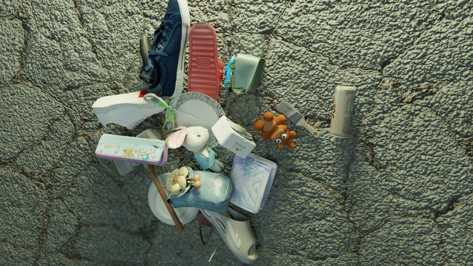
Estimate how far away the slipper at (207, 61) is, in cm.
97.2
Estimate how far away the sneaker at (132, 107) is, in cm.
104.7
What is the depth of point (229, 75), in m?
0.949
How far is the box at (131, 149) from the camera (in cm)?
98.5
